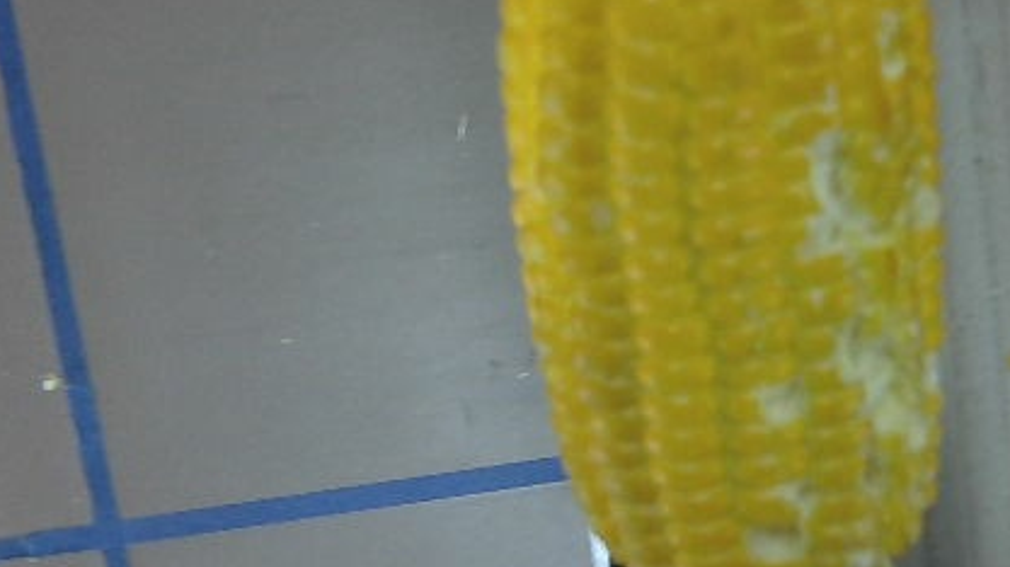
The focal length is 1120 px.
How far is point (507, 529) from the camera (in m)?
0.433
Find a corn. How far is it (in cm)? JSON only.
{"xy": [715, 61], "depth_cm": 11.4}
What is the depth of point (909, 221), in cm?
12.6
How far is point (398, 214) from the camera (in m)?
0.415
